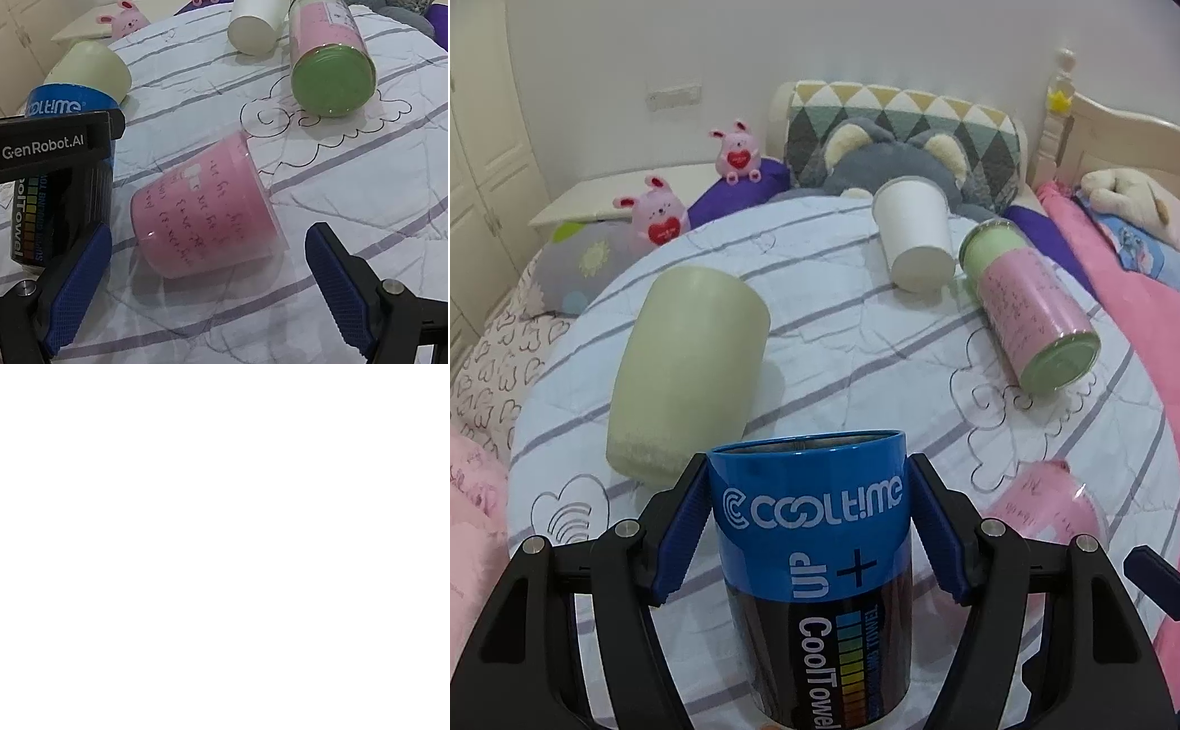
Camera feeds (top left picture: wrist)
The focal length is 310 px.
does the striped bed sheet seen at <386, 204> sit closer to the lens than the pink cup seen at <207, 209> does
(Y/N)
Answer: N
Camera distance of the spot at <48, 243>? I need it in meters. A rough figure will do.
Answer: 0.14 m, roughly.
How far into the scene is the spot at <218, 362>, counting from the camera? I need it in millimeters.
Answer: That's 136 mm.
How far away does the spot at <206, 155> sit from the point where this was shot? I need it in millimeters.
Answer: Its depth is about 150 mm.
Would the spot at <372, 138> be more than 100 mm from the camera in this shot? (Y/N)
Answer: Y
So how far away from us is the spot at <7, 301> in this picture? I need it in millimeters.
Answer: I'd estimate 63 mm.
